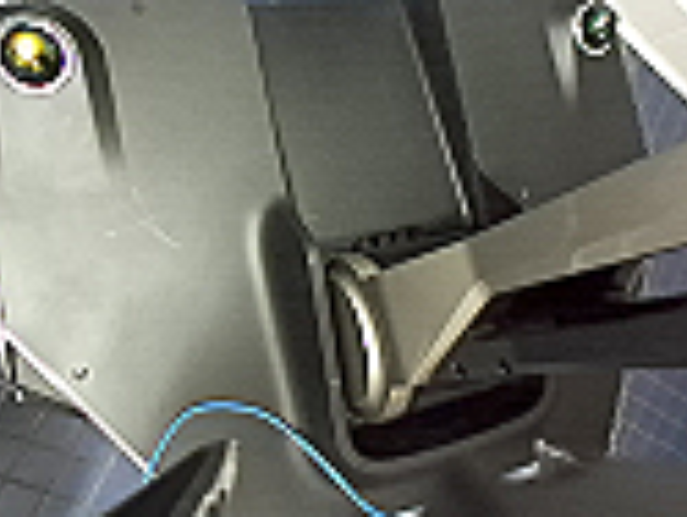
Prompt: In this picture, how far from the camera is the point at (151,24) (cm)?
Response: 38.0

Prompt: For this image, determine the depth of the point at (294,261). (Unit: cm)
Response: 37.3

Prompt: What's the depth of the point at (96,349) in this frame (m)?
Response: 0.338

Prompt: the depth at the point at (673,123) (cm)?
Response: 101.5

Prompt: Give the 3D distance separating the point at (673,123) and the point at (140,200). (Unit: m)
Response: 1.043

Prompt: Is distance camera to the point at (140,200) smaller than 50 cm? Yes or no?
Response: Yes.

